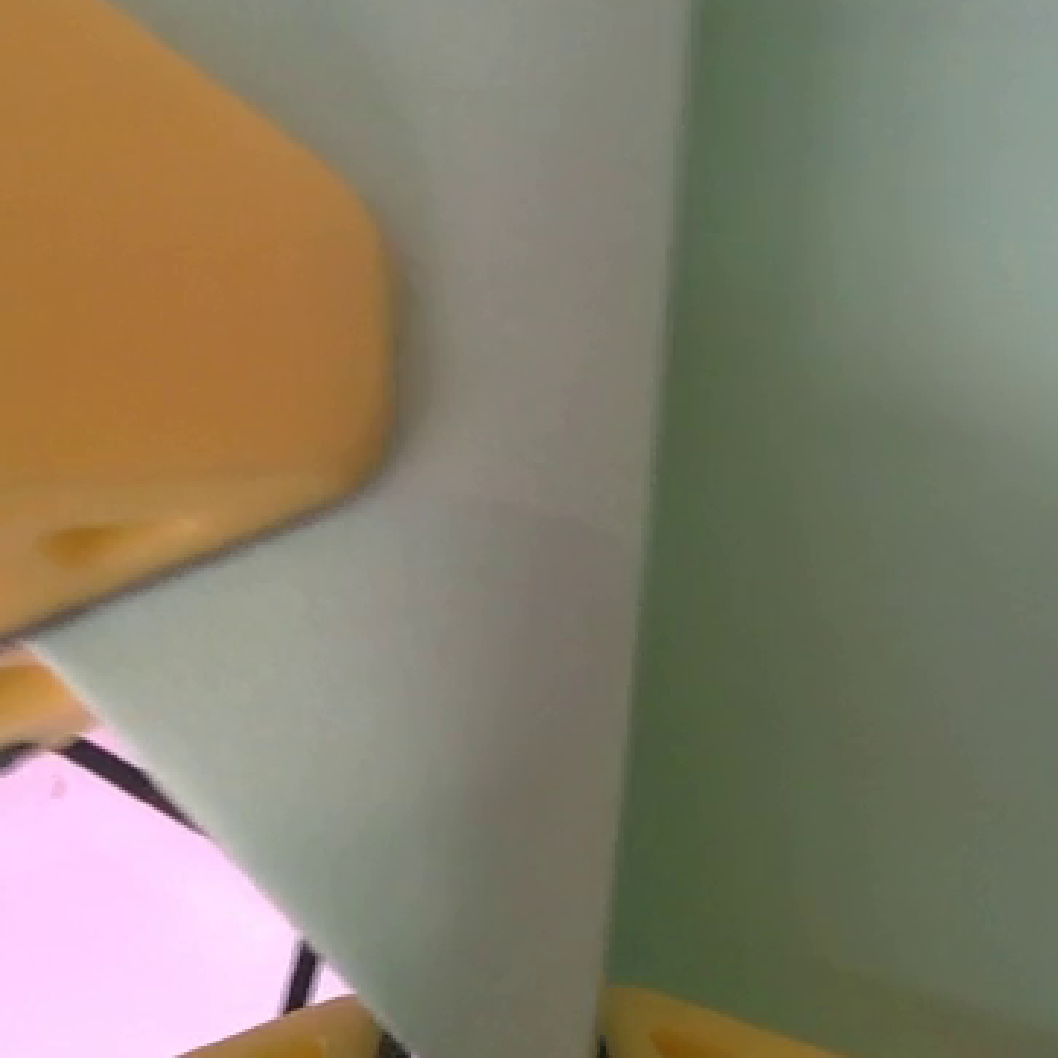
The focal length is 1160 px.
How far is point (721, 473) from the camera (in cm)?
11.2
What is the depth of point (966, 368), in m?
0.100
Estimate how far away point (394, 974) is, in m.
0.059
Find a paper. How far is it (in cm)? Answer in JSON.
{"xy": [380, 700], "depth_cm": 5.7}
